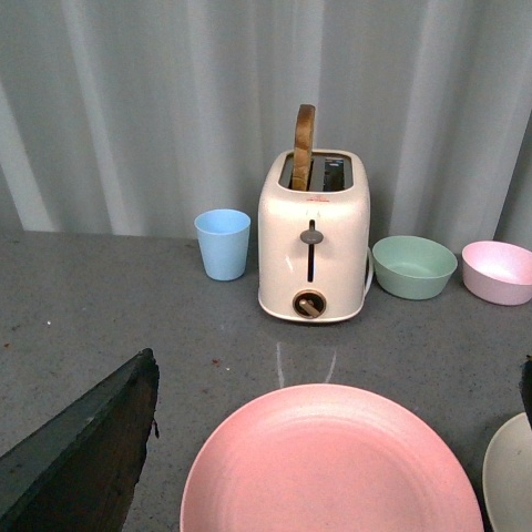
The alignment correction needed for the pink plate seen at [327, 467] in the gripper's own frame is 1.7cm right and 27.9cm down.
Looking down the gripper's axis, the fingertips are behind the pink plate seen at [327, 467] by 17.8cm.
